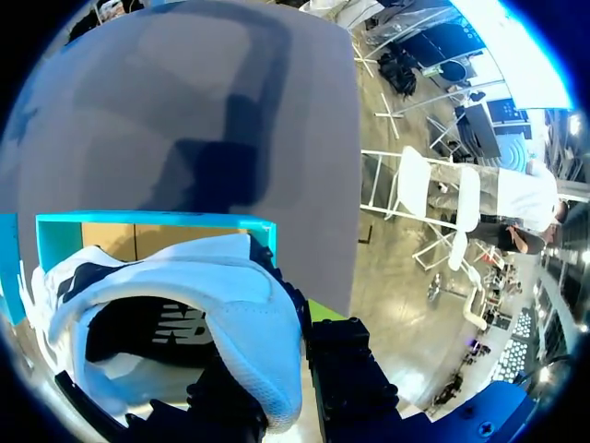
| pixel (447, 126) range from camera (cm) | 196.8 |
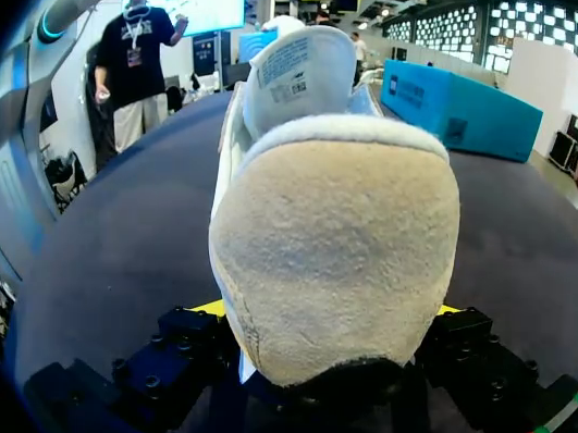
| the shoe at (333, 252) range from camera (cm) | 5.2 |
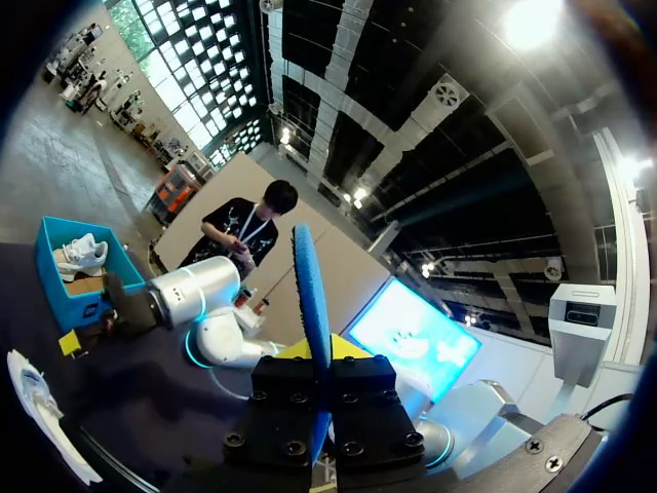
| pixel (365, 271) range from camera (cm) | 210.2 |
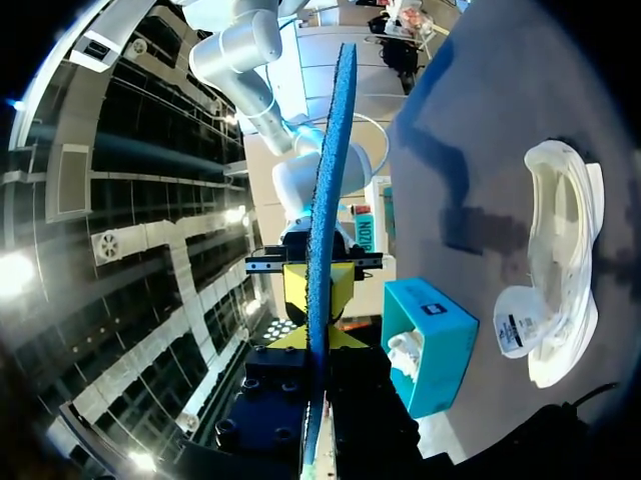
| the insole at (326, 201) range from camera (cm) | 7.6 |
